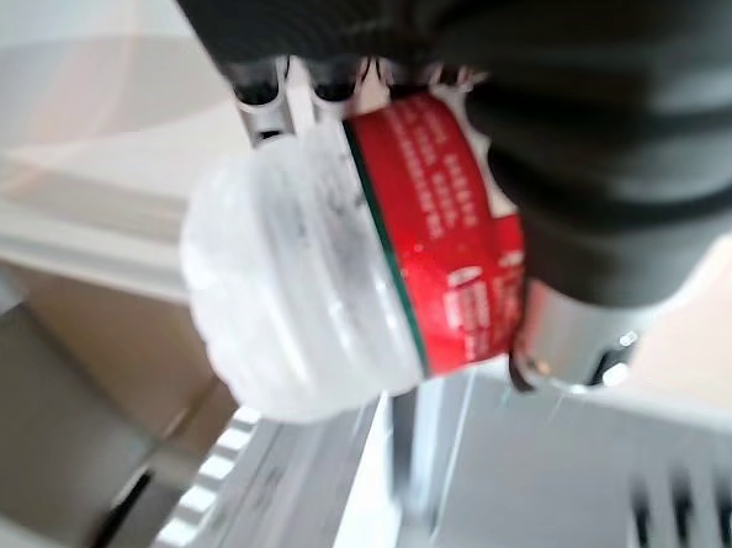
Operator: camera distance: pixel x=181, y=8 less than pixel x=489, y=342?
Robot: yes
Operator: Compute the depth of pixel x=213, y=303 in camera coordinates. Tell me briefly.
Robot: Estimated at 0.085 metres.
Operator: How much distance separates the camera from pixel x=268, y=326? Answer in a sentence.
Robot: That's 0.085 metres.
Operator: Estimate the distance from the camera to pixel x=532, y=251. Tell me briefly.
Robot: Maybe 0.070 metres.
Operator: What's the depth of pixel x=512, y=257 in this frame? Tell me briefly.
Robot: Maybe 0.084 metres.
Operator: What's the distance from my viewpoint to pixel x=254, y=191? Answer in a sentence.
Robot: It's 0.085 metres away.
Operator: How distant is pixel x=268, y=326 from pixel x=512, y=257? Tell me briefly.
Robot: About 0.056 metres apart.
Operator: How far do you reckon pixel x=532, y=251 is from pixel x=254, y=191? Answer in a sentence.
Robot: The distance is about 0.058 metres.
